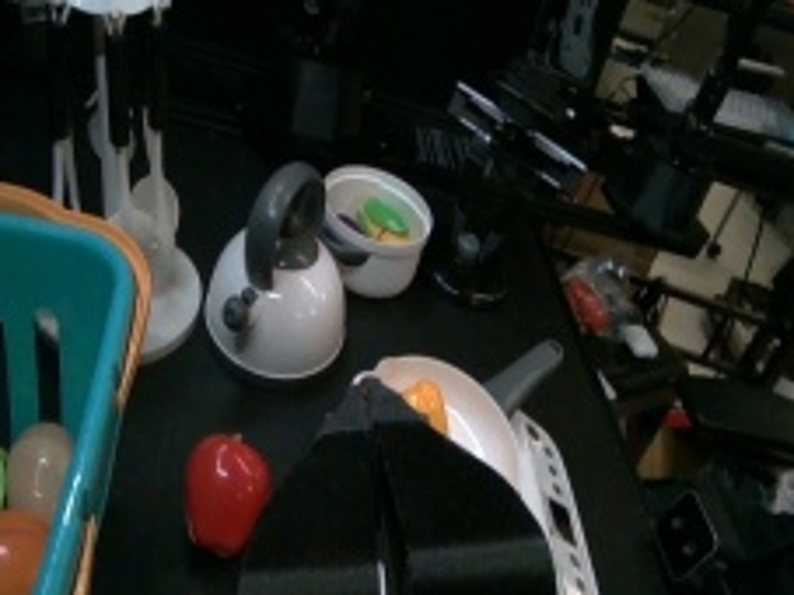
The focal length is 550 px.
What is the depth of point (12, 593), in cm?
24.5
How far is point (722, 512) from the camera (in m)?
0.39
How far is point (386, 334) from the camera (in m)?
0.51
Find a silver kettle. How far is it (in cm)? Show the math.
Pixel: (274, 309)
Opposite edges: (213, 287), (333, 264)
Apparent span = sqrt((333 - 213)**2 + (287 - 264)**2) = 122 px
Real span ~ 9.6 cm
Distance = focal length * real span / apparent span = 550 * 9.6 / 122 = 43.3 cm
